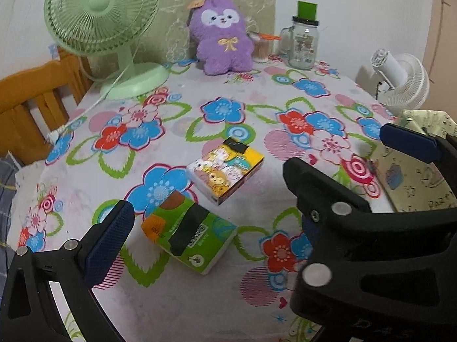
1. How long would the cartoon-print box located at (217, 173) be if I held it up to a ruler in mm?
75 mm
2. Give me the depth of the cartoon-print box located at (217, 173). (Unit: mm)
210 mm
